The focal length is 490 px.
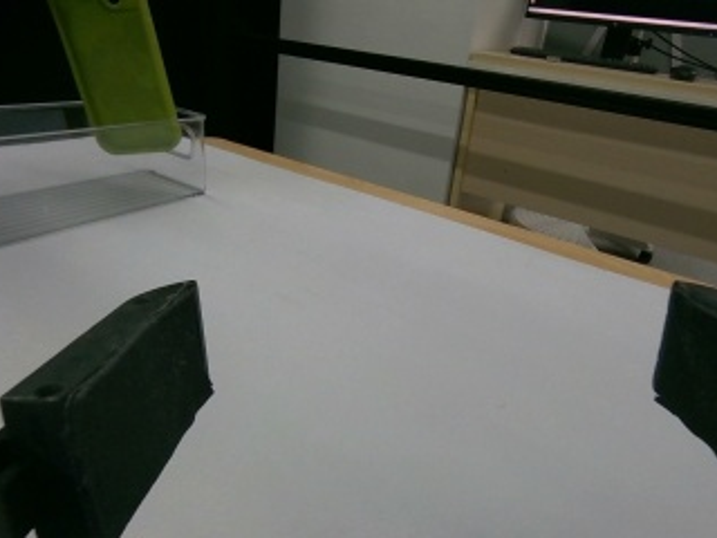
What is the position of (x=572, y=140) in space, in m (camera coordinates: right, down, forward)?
(0.605, -0.364, 1.337)

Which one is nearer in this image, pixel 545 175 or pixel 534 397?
pixel 534 397

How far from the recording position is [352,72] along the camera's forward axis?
163.1cm

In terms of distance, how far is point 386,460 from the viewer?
0.209m

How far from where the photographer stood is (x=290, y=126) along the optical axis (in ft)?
6.123

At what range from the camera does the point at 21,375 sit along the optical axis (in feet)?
0.780

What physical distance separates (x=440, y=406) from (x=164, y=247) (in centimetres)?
24.3

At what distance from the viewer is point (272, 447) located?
8.32 inches

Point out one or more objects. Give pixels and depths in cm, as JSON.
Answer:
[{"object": "case", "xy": [119, 72], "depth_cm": 42.3}]

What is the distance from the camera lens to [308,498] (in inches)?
7.45

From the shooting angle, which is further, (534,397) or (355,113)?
(355,113)

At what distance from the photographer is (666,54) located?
1709mm

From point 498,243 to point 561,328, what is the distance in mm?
137

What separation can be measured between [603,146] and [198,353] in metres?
1.437

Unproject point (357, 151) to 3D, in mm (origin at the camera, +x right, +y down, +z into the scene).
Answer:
(-1, -417, 1727)

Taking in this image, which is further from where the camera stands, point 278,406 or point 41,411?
point 278,406

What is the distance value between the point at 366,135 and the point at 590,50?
1.002 metres

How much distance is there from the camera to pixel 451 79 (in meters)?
1.148
